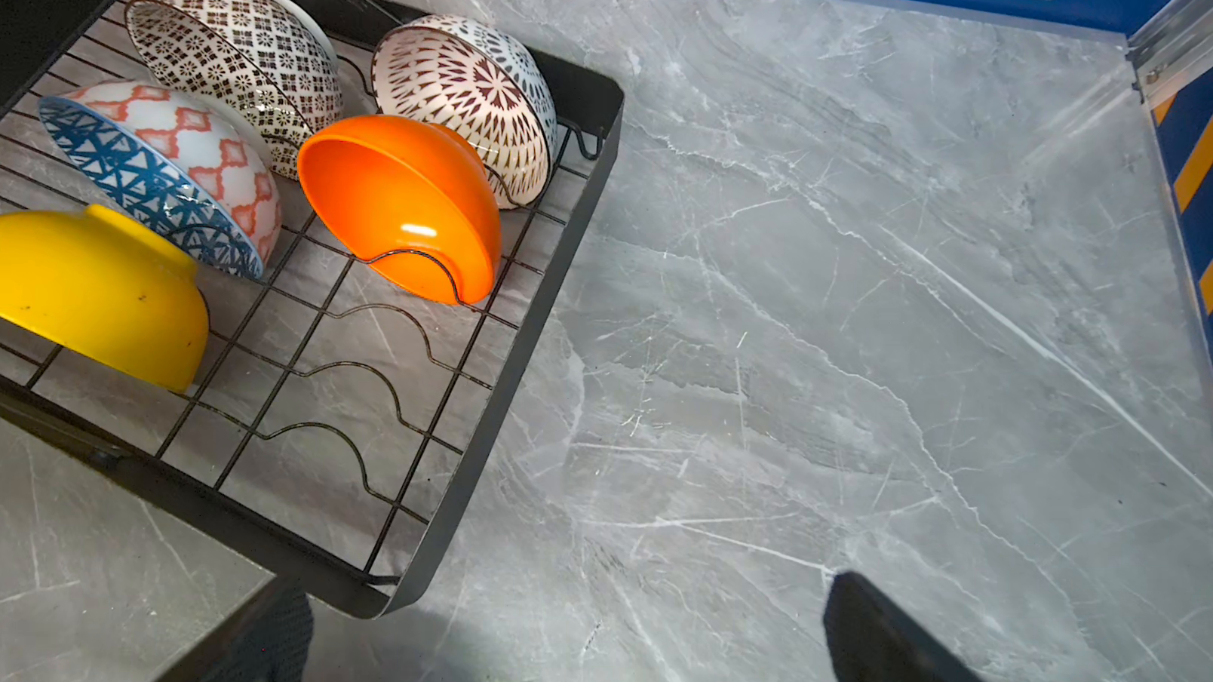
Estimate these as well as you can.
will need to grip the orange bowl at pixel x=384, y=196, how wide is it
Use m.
Approximately 0.113m

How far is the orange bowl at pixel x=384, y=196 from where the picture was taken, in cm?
Approximately 28.8cm

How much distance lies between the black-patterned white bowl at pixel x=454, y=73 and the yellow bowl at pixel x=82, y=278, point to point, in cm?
Approximately 18.8cm

